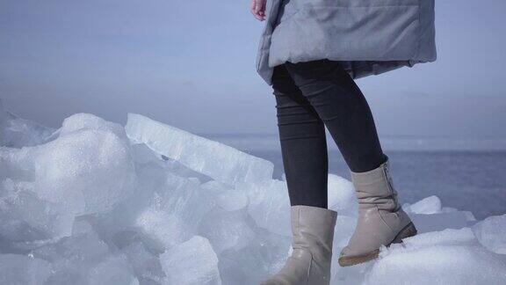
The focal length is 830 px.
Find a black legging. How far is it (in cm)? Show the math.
Pixel: (309, 120)
Opposite edges: (314, 61), (327, 207)
Size in pixels = sqrt((327 - 314)^2 + (207 - 61)^2) = 147 px
Real size ≈ 33.1 cm
Depth = focal length * real size / size in pixels = 830 * 33.1 / 147 = 186.9 cm
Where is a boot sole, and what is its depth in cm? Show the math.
Pixel: (376, 252)
Opposite edges: (341, 266), (415, 229)
Size in pixels = sqrt((415 - 341)^2 + (266 - 229)^2) = 83 px
Real size ≈ 19.3 cm
Depth = focal length * real size / size in pixels = 830 * 19.3 / 83 = 193.0 cm
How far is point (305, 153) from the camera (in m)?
1.90
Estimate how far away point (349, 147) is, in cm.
185.0
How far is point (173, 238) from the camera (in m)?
2.19
